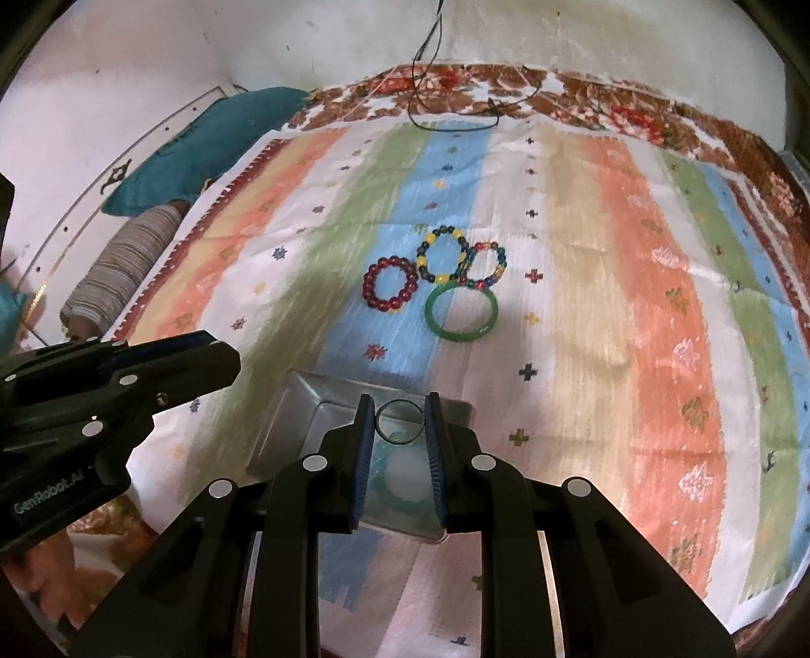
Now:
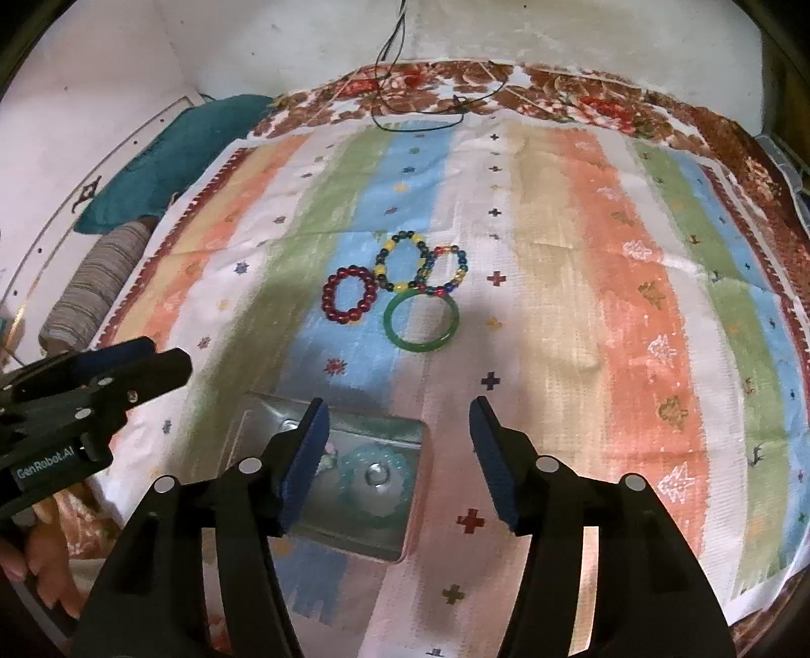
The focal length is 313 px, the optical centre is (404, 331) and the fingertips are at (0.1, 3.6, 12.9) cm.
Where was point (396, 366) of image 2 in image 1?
[436, 354]
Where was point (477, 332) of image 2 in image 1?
[515, 325]
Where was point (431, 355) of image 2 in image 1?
[470, 345]
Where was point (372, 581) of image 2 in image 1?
[403, 565]
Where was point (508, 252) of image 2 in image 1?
[545, 251]
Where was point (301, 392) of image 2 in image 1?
[340, 375]
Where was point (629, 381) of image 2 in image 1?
[655, 380]
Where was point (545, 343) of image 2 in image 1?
[579, 340]
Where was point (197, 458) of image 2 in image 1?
[226, 437]
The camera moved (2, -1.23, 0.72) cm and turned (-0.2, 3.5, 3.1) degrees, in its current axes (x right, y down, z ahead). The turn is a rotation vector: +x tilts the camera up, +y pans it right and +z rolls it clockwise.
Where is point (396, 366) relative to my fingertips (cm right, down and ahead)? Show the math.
Match in image 1: (436, 354)
Lens distortion: small
With the camera's turn undone = (436, 354) rotated by (0.2, -3.5, -3.1) degrees = (418, 352)
Disparity in x = 418 - 396 = 22 px
Pixels from centre = 418 - 404 = 14 px
Depth = (focal length * move right - pixels from centre * move ahead) / disparity = (313 * 2 - 14 * 0.72) / 22 = (626 - 10.08) / 22 = 615.92 / 22 = 28.0 cm
Right of the camera = (x - centre x) * depth / focal length = (396 - 404) * 28.0 / 313 = -0.7 cm
Down from the camera = (y - centre y) * depth / focal length = (366 - 331) * 28.0 / 313 = 3.1 cm
From the fingertips = (right, down, depth) - fingertips = (-0.7, 3.1, 28.0) - (0.1, 3.6, 12.9) = (-0.8, -0.5, 15.1) cm
Would the fingertips close on that exact spot? no
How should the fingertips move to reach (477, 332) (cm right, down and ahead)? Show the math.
Match in image 1: (515, 325)
Lens distortion: too large to triangulate
Depth by eye: about 28.1 cm
Right of the camera = (x - centre x) * depth / focal length = (477 - 404) * 28.1 / 313 = 6.6 cm
Down from the camera = (y - centre y) * depth / focal length = (332 - 331) * 28.1 / 313 = 0.1 cm
From the fingertips = (right, down, depth) - fingertips = (6.6, 0.1, 28.1) - (0.1, 3.6, 12.9) = (6.5, -3.5, 15.2) cm
Would the fingertips close on that exact spot? no
